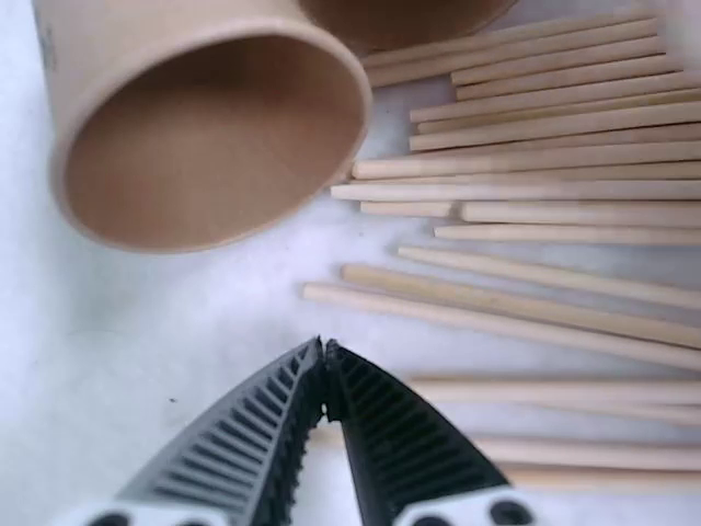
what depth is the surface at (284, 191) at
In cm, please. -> about 16.5 cm
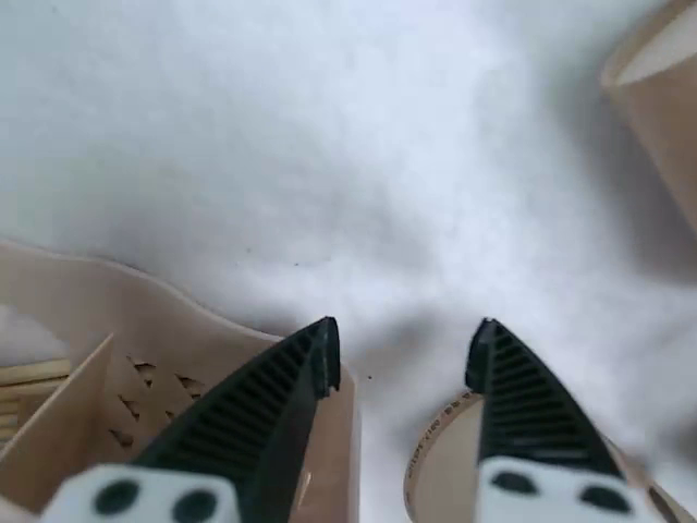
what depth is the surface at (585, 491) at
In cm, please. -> about 7.5 cm
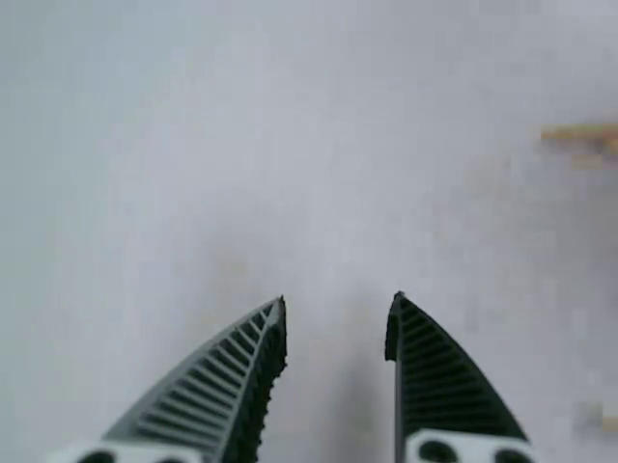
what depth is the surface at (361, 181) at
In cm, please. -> about 19.5 cm
